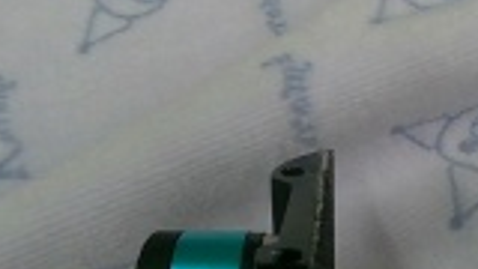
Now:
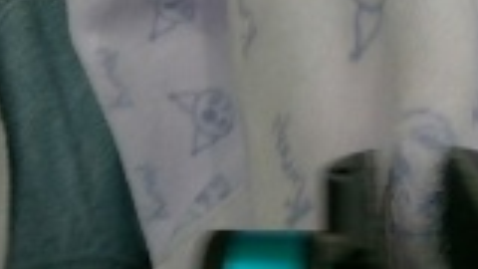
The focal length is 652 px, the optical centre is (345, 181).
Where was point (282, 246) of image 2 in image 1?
on the gripper
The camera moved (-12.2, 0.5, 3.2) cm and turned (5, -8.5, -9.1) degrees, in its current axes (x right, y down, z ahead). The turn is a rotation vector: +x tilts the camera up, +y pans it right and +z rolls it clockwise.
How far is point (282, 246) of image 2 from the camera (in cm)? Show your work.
Same point in image 1: it moves with the camera, so can't triangulate
Estimated depth ≈ 8.6 cm
